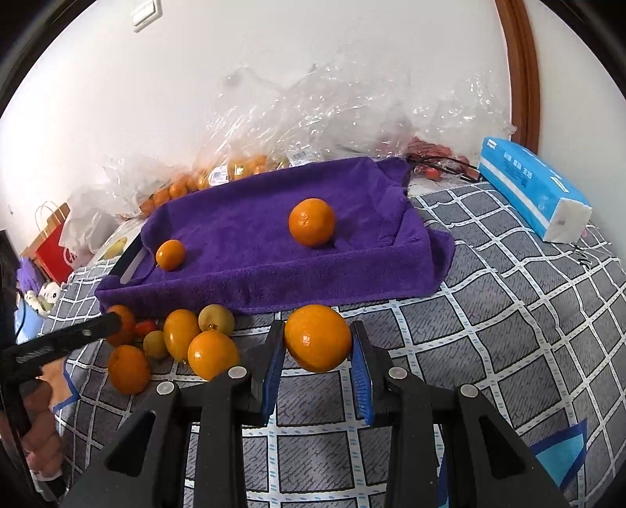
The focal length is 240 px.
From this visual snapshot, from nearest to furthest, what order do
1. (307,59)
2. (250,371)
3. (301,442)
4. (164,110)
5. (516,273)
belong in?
(250,371) → (301,442) → (516,273) → (307,59) → (164,110)

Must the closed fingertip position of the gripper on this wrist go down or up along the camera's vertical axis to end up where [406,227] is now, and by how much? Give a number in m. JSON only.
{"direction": "up", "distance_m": 0.067}

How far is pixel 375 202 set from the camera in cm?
24.1

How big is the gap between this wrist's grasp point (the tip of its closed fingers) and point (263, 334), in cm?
5.3

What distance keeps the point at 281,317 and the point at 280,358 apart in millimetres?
77

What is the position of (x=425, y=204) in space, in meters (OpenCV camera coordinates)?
(0.123, -0.070, 0.249)

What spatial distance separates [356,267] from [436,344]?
0.072 metres

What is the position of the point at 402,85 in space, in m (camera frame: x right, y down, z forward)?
(0.107, -0.227, 0.226)

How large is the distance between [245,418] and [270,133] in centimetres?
42.3

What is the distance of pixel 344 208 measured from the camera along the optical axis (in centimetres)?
26.1

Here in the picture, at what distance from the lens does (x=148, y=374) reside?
0.137m

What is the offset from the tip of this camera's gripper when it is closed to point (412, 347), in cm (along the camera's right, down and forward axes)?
(5.7, 1.3, 0.3)

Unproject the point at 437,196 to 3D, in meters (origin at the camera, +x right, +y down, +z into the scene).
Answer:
(0.142, -0.082, 0.252)

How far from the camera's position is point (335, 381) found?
12.6 cm

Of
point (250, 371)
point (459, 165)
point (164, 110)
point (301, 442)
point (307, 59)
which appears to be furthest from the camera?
point (164, 110)

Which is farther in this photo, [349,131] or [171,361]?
[349,131]

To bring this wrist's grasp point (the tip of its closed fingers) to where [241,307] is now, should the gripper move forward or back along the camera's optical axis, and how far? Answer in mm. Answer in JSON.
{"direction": "forward", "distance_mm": 43}

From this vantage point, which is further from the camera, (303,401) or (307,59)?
(307,59)

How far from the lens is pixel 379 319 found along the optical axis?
15.3cm

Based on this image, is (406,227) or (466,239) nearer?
(406,227)

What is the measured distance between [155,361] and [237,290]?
97 millimetres

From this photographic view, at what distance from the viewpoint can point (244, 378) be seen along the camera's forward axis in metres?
0.072

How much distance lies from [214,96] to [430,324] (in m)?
0.534

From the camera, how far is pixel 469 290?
0.488 ft

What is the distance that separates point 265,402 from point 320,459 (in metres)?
0.061

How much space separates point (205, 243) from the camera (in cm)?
26.4

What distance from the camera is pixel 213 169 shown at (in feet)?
1.342
